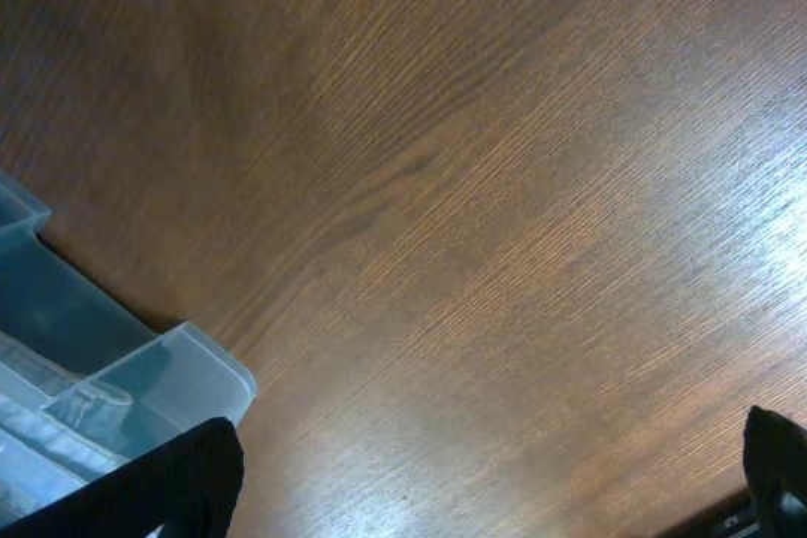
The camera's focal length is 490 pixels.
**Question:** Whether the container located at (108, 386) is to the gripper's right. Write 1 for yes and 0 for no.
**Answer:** 0

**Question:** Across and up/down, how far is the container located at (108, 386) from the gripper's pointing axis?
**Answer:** Move 21 cm left and 10 cm down.

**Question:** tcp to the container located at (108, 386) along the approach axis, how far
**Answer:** 15 cm or so.

